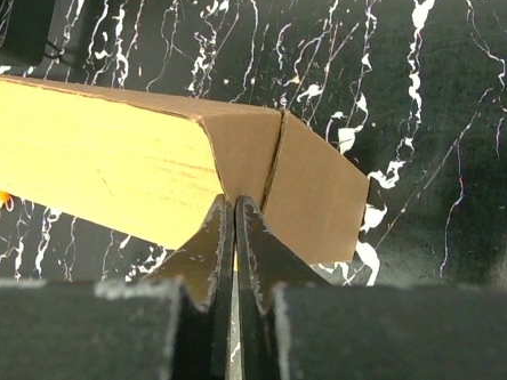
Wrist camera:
Does the end effector have to travel left to line up with the box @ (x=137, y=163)? Answer yes or no. yes
At what distance from the camera does the box appear? Measure in mm. Leave out the unit. 193
